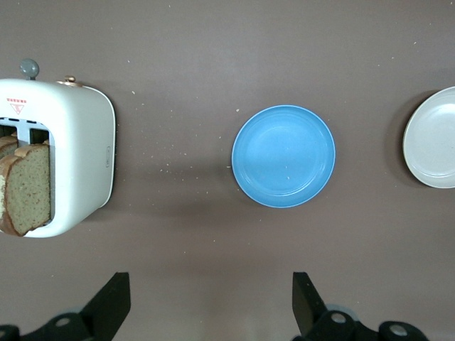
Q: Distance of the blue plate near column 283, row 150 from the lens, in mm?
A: 542 mm or so.
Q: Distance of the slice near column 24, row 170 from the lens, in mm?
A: 330 mm or so.
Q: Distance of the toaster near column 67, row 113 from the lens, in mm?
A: 367 mm or so.
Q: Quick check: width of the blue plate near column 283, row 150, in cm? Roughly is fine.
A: Somewhere near 20 cm.
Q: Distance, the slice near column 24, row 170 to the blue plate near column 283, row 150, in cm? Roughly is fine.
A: Around 41 cm.
